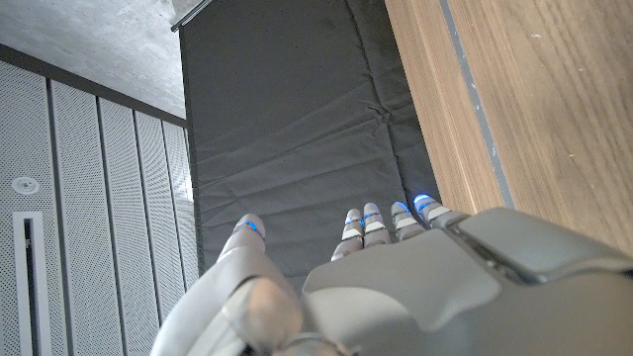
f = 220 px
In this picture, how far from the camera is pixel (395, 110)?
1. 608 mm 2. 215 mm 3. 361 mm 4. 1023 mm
1
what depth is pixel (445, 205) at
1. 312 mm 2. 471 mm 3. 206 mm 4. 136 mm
2
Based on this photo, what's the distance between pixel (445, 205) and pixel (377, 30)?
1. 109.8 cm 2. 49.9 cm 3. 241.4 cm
2
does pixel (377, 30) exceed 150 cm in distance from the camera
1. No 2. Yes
1
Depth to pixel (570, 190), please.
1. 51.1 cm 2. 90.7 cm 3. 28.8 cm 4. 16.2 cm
4
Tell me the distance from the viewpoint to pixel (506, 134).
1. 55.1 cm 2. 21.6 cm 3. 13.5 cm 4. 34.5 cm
2
